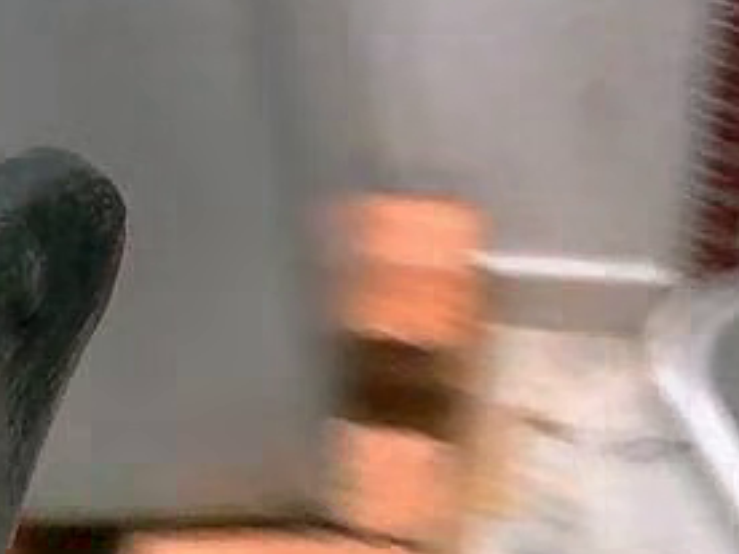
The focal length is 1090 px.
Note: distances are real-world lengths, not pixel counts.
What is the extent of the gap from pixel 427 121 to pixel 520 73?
0.103 metres

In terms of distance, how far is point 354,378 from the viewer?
0.949 metres

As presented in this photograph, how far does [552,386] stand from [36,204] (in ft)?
3.448

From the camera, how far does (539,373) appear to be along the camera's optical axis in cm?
112.2

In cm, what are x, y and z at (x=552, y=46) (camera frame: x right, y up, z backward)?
(15.9, 20.0, -92.9)

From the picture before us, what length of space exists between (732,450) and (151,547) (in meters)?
0.451

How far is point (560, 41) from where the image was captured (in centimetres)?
92.4

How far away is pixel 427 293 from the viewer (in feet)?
3.113

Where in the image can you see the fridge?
[295, 4]

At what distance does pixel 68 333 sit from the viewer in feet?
0.305

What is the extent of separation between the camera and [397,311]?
0.933 m

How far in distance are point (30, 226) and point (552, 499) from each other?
38.20 inches

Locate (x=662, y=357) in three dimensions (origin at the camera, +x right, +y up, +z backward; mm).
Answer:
(160, -43, -602)

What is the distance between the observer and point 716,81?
91.4 centimetres

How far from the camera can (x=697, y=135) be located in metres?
0.951
